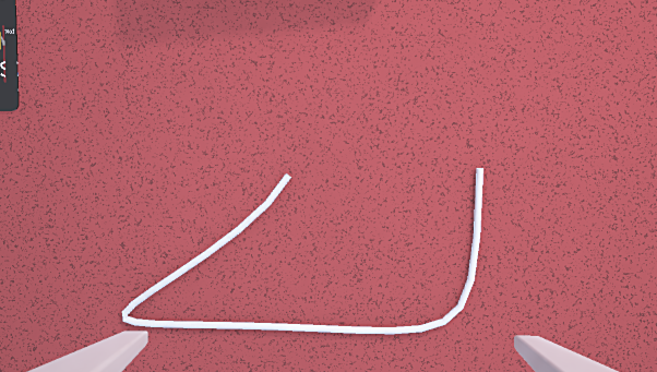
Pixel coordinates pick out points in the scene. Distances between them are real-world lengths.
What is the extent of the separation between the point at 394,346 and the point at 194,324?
9.0 cm

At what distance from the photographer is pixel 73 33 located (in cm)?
22.3

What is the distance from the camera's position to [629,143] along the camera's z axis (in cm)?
22.4

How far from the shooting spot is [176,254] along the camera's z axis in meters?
0.232

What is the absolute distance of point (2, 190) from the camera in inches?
9.07

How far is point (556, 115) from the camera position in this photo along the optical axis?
223 millimetres

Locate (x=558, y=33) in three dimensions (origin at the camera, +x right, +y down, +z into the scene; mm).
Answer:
(99, -66, 220)

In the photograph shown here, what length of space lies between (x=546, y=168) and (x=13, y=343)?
252mm

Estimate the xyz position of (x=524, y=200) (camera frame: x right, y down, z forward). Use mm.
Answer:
(86, 6, 227)

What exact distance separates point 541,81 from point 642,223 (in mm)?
77

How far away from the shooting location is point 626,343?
0.233 m

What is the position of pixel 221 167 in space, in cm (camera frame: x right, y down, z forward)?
(-4.8, -0.8, 22.8)

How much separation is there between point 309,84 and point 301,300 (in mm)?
96

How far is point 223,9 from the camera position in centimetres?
22.1

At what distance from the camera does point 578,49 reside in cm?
22.0

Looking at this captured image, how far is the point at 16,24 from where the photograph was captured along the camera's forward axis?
22.3 cm
